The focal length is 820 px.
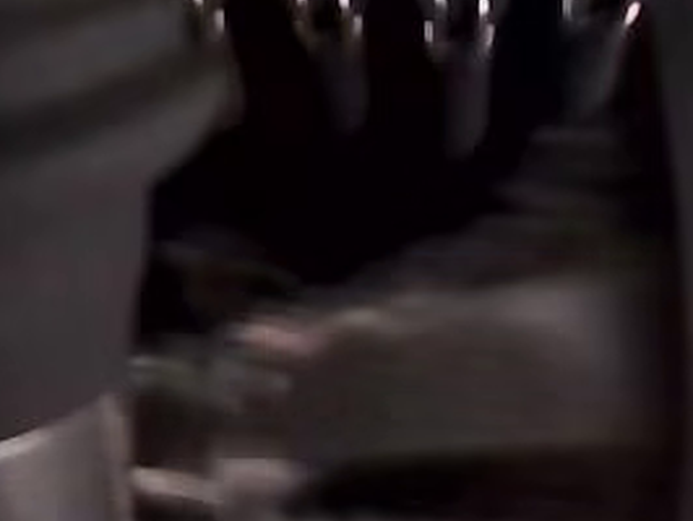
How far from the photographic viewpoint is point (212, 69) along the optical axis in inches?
2.56

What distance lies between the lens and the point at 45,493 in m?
0.07

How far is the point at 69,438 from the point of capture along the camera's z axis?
6.7 cm

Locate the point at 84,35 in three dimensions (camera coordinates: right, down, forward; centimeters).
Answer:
(-1.7, -1.4, 5.5)

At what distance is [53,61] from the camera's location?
2.09 inches

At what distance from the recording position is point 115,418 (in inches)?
2.89

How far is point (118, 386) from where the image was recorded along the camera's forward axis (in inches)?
2.88

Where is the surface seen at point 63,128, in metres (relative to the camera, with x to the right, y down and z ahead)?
(-0.019, -0.009, 0.055)

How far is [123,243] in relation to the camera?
66 mm

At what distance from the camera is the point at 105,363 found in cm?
7.0

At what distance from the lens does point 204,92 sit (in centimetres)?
6.4
